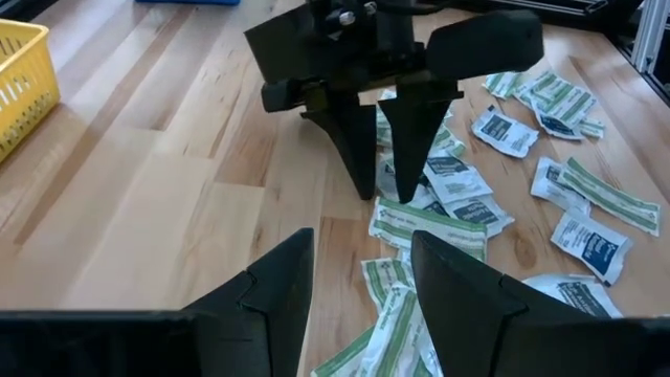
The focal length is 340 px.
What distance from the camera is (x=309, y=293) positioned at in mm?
93

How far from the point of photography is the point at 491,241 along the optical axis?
0.826ft

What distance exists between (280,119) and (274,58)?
0.126 meters

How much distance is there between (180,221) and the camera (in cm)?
22.9

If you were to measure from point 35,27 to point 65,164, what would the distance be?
10.2 centimetres

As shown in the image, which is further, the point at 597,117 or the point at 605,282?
the point at 597,117

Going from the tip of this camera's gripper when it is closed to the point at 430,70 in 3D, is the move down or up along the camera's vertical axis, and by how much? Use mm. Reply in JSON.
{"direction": "up", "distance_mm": 80}

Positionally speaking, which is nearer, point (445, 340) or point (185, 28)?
point (445, 340)

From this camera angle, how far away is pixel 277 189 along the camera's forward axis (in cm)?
25.7

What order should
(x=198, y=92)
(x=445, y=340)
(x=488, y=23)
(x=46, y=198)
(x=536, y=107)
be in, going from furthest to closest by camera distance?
(x=536, y=107)
(x=198, y=92)
(x=46, y=198)
(x=488, y=23)
(x=445, y=340)

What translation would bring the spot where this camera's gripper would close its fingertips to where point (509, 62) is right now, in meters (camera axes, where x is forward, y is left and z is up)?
(0.043, -0.068, 0.077)

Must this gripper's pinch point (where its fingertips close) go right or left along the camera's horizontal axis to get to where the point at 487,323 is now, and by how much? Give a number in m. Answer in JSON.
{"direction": "right", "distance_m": 0.019}

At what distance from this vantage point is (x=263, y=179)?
0.261 meters

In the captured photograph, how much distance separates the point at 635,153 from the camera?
342 mm

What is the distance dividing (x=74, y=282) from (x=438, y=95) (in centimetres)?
23.7

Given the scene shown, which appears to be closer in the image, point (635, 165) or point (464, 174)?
point (464, 174)

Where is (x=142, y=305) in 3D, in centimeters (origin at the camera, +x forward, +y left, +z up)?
(19.3, 11.2, -6.6)

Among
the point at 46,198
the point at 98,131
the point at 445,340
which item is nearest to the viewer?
the point at 445,340

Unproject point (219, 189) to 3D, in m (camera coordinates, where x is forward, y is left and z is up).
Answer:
(0.250, 0.087, 0.002)

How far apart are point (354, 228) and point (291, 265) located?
168 millimetres

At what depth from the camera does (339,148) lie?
9.76 inches

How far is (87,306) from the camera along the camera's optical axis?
7.44 inches

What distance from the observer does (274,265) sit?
3.07 inches

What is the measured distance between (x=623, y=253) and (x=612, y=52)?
37.8 centimetres

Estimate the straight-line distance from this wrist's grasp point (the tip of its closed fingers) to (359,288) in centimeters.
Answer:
11.5

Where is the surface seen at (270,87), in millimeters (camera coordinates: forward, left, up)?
(258, 51, 79)
